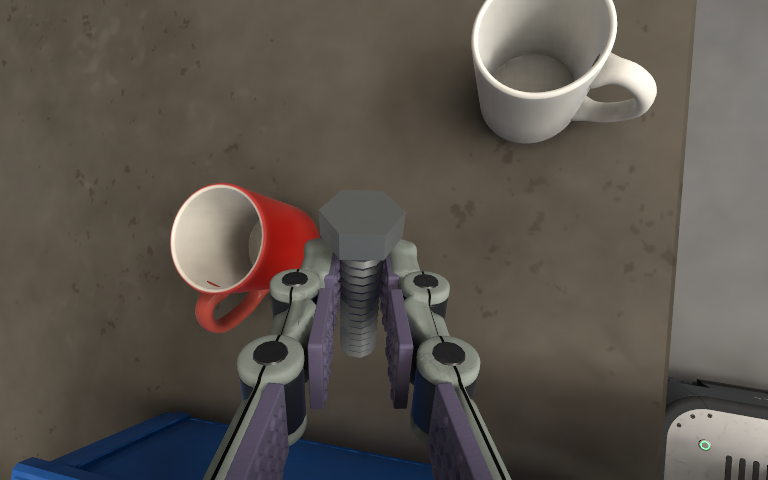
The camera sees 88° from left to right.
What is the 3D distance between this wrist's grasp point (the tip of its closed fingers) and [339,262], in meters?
0.012

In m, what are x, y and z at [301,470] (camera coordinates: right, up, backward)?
(-0.062, -0.173, -0.300)

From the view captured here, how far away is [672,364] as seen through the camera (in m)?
1.029

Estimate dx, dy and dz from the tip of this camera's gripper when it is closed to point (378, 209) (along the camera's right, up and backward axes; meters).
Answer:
(0.006, 0.027, 0.008)

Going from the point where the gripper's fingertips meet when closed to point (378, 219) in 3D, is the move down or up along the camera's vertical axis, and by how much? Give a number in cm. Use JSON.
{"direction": "up", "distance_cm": 2.4}

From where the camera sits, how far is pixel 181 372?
1.291 feet

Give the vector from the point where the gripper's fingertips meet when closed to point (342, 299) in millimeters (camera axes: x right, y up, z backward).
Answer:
(-7, -5, -11)

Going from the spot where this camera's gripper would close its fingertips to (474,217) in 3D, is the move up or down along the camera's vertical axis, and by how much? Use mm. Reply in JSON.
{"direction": "up", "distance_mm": 36}

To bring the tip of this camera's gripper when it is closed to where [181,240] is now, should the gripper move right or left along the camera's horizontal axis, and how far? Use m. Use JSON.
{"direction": "left", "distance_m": 0.143}

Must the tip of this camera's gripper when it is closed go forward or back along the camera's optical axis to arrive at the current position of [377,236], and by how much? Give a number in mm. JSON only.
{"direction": "back", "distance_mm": 18}

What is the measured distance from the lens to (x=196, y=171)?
40.7 centimetres

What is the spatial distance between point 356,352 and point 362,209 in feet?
0.226

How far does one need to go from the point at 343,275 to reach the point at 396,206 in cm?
3.2

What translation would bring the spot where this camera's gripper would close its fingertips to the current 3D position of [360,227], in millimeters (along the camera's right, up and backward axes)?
(1, 21, 16)

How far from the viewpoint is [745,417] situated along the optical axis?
780mm

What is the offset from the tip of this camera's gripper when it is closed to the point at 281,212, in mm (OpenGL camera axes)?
(-70, 38, -166)

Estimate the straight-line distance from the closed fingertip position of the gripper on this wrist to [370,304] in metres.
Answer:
0.013

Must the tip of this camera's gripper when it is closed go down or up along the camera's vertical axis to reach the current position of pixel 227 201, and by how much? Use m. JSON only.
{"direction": "up", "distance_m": 0.048}

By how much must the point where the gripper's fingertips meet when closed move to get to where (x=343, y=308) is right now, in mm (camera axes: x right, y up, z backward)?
(-7, -9, -16)
